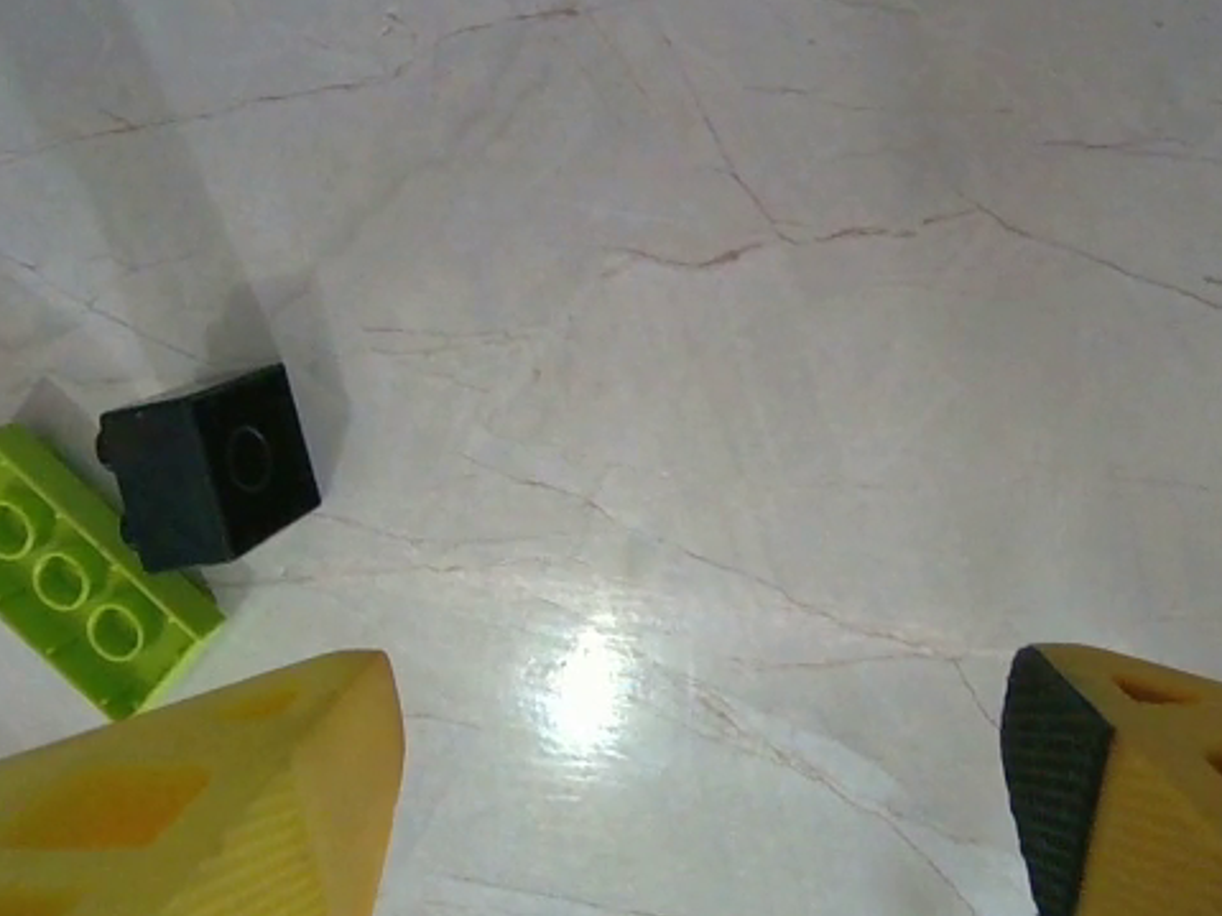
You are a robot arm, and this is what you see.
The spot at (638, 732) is 0 mm above the table.
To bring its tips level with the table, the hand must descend 101 mm.
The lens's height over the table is 186 mm.
